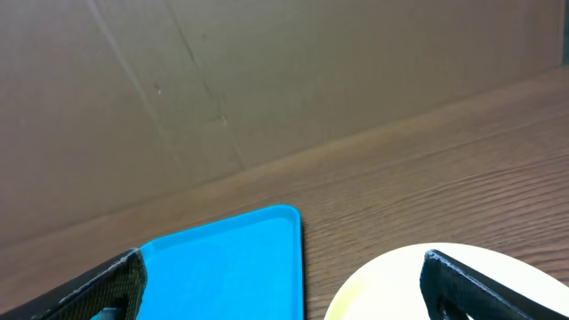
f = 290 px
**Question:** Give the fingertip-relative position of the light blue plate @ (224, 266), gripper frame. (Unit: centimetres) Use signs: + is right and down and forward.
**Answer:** -7.9, 22.0, 21.9

